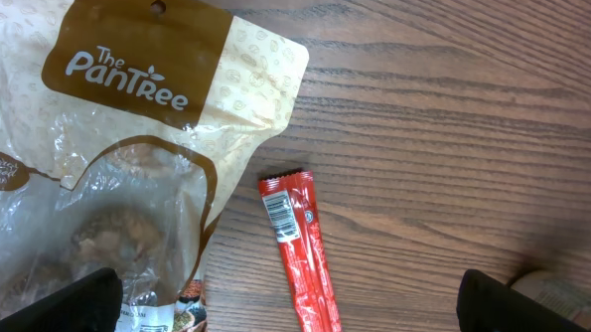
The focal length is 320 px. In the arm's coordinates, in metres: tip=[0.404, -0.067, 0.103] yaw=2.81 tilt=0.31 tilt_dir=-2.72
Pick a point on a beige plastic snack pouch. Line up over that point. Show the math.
Beige plastic snack pouch: at (133, 86)
Spot straight below the gripper: (243, 184)
Gap right in the image ≈ -0.051 m
Gap up in the image ≈ 0.057 m
Image right, in the arm's axes = (cos(yaw), sin(yaw)) = (cos(2.81), sin(2.81)) = (-0.946, 0.326)
Image up, in the arm's axes = (-sin(yaw), cos(yaw)) = (-0.326, -0.946)
Move = gap right × image right + gap up × image up = -0.051 × (-0.946, 0.326) + 0.057 × (-0.326, -0.946) = (0.030, -0.071) m
Target = tip + move = (0.404, -0.067) + (0.030, -0.071) = (0.434, -0.138) m
Length of the move = √(0.030² + (-0.071)²) = 0.077 m
Lined up before the move (within 0.02 m)? 0.077 ≥ 0.02, so no
